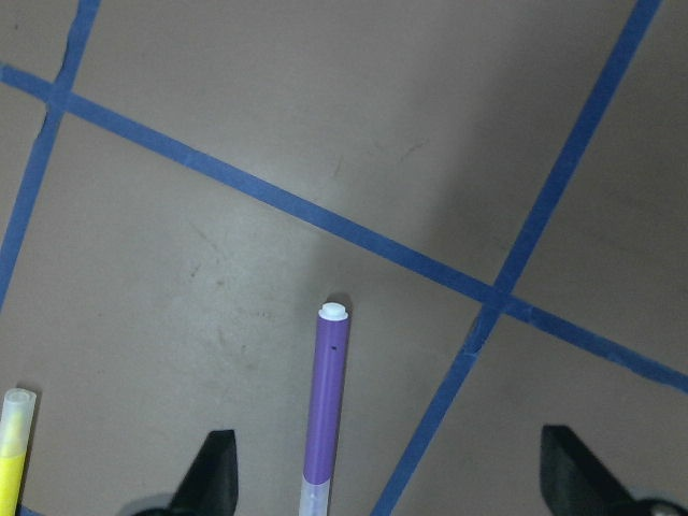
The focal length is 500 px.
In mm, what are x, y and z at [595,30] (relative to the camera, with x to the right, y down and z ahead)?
(114, -105, 228)

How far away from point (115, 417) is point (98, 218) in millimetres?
113

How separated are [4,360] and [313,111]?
0.22 m

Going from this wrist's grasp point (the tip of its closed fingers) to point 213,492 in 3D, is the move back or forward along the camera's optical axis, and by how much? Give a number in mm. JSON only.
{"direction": "back", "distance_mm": 41}

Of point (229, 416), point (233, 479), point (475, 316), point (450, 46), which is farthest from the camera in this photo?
point (229, 416)

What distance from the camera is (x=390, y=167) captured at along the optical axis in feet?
0.81

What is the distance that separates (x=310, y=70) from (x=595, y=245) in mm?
164

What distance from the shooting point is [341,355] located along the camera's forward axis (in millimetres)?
254

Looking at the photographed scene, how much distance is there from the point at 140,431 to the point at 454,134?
0.23m

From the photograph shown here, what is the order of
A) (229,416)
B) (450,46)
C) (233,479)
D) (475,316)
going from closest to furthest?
(233,479)
(450,46)
(475,316)
(229,416)

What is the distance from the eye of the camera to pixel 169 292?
0.27 meters

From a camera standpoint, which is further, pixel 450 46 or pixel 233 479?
pixel 450 46

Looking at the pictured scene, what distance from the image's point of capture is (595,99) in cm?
23.3

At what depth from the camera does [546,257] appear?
0.816 ft

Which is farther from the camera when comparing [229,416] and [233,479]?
[229,416]

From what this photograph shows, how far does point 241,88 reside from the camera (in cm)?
24.3

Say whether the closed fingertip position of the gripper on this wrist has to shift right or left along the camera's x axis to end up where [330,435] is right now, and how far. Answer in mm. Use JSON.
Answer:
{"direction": "left", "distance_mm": 21}

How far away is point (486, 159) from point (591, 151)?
50 millimetres

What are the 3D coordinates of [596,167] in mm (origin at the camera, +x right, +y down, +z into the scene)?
(120, -45, 239)

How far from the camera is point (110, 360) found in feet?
0.90

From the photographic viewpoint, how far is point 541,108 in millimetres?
236

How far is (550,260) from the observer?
249mm

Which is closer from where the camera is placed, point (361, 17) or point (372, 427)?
point (361, 17)

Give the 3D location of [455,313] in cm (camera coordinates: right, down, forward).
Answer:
(5.6, 2.8, 25.7)

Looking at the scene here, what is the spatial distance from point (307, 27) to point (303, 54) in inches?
0.48

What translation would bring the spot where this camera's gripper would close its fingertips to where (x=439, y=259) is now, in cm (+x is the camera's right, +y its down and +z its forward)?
(3.4, -5.8, 9.2)

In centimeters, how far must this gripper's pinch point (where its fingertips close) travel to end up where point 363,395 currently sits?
11.0
